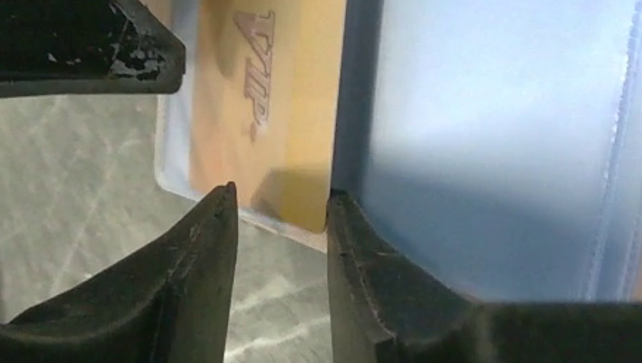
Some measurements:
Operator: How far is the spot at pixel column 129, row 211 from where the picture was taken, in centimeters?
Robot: Estimated at 22.3 centimeters.
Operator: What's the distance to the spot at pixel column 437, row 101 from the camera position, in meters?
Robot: Somewhere near 0.130 meters.
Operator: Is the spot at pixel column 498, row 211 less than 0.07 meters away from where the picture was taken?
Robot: no
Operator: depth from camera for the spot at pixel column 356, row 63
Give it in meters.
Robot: Approximately 0.142 meters.
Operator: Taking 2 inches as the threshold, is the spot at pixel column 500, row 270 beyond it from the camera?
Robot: yes
